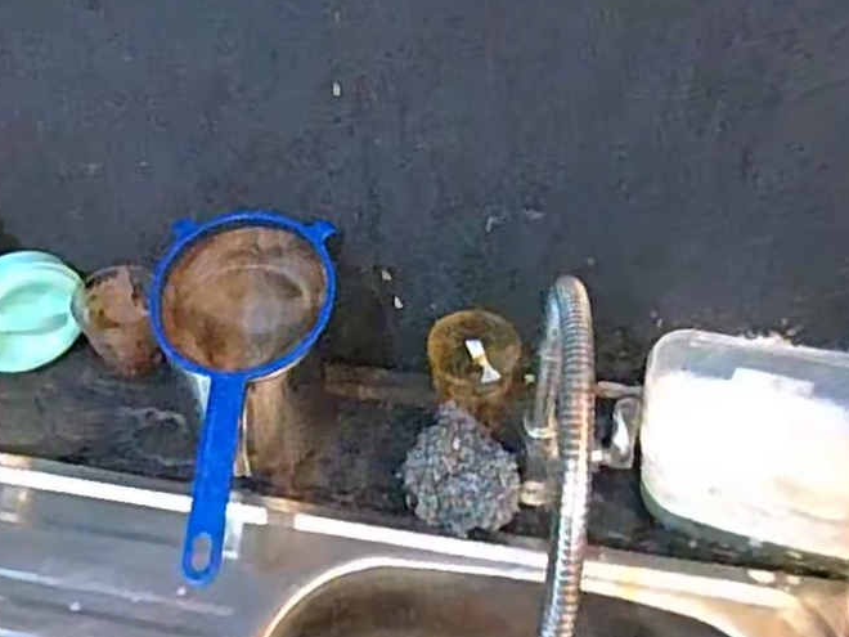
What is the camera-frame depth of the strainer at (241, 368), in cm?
63.0
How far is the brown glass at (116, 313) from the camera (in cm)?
75.5
